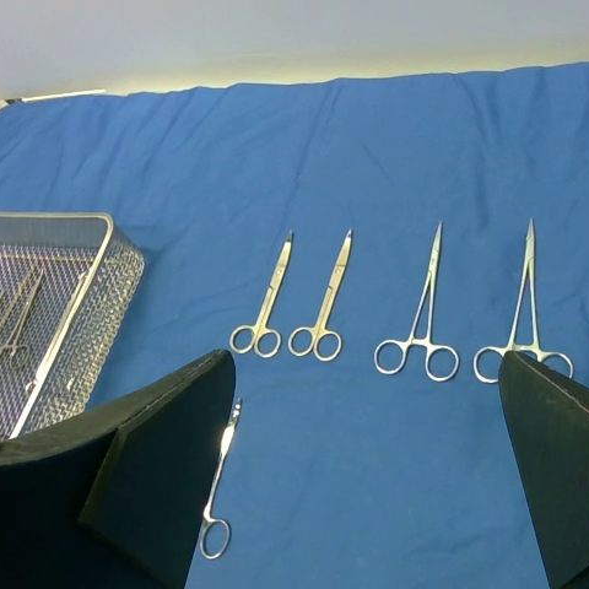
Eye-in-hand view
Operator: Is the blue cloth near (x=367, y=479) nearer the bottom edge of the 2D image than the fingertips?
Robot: Yes
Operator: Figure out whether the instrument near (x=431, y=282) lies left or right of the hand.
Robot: Right
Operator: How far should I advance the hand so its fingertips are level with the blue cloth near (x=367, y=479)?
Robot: 49 mm
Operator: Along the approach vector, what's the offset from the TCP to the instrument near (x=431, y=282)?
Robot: 208 mm
